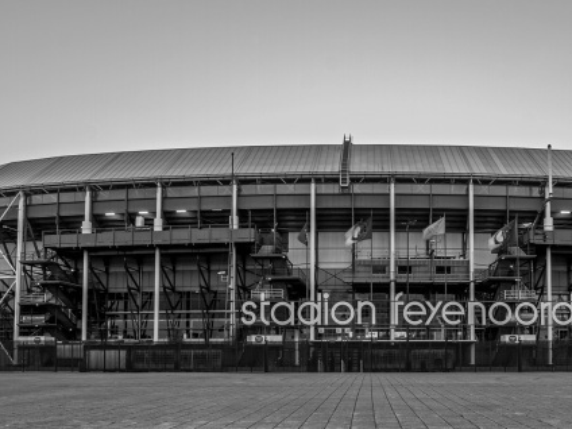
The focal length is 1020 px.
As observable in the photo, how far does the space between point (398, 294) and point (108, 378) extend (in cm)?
3660

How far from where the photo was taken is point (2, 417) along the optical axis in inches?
770

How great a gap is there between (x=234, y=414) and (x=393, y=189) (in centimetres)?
6046

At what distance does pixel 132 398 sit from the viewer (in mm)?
26393

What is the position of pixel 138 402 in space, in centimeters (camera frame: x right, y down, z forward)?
(-347, 444, 2441)

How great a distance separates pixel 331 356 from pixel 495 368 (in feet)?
32.9

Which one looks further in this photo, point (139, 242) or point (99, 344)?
point (139, 242)

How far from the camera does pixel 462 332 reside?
78.4m

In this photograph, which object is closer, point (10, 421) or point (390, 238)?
point (10, 421)

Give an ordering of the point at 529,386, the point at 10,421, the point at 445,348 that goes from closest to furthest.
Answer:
the point at 10,421
the point at 529,386
the point at 445,348

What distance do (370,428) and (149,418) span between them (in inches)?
181

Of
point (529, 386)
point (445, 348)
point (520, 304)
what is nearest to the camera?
point (529, 386)

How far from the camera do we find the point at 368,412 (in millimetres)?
20525

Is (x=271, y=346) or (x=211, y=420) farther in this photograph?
(x=271, y=346)

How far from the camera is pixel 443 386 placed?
34444 millimetres

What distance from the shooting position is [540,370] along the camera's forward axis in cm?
6018

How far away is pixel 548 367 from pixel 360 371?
11.5 metres

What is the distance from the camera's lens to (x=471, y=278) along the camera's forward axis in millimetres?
77426

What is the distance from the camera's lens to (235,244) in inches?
3111

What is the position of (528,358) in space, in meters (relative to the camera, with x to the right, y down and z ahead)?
(14.71, 8.76, 60.95)

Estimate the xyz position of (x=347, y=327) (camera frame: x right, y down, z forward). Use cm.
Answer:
(476, 874, 7882)

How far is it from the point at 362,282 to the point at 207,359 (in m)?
20.5

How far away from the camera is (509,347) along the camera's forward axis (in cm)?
6148
